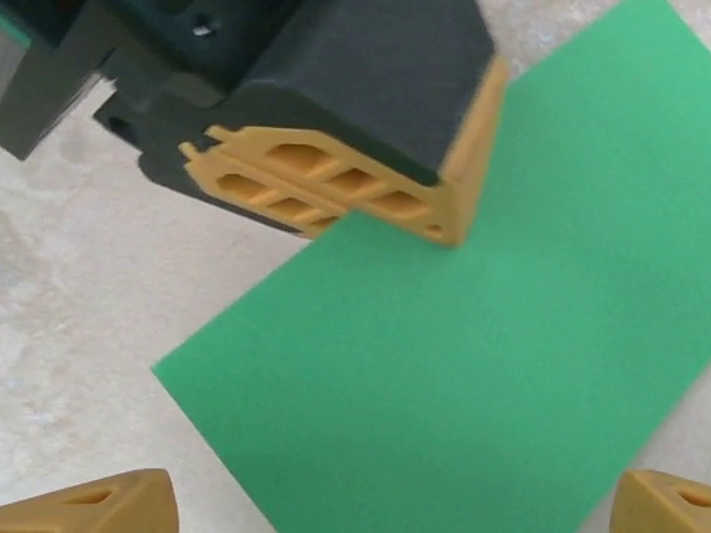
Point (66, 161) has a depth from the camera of 21.6 cm.
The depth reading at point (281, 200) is 12.5 cm.
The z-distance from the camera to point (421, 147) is 9.7 cm.
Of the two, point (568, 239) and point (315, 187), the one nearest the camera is point (315, 187).
